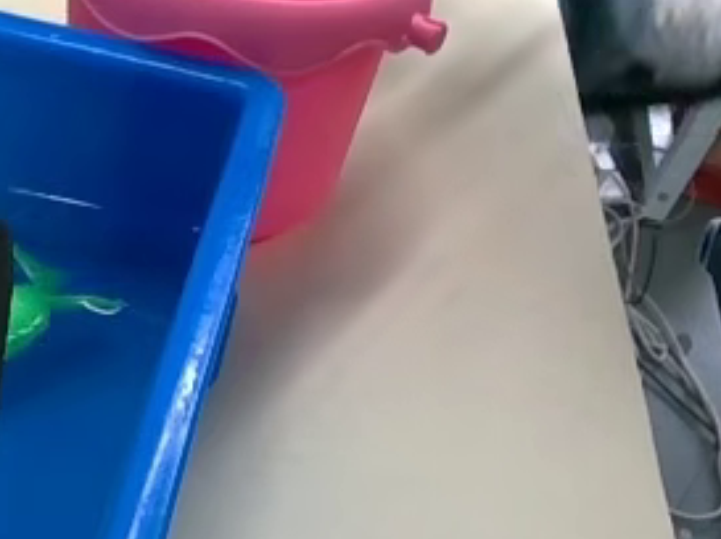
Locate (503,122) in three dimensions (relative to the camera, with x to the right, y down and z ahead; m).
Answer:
(0.059, -0.061, 0.443)

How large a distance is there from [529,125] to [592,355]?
131 millimetres

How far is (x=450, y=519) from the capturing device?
0.945 ft

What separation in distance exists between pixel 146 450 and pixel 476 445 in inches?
5.52

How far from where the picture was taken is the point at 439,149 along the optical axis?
0.419 meters

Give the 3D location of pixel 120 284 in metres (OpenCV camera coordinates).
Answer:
(-0.071, 0.004, 0.305)

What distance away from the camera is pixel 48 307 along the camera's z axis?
0.952 feet

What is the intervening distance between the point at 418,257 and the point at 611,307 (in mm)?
70

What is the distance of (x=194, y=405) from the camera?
8.08 inches

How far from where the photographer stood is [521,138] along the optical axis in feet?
1.435

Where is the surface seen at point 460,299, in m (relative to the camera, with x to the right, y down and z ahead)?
(0.034, 0.010, 0.357)

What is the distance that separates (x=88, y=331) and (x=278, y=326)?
0.062 metres

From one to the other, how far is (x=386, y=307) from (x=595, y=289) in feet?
0.268

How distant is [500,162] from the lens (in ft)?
1.381

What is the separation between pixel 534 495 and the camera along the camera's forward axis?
30.2cm

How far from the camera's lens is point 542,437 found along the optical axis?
0.319 meters

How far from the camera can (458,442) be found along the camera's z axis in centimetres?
30.9

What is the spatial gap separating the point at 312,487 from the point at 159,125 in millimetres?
107
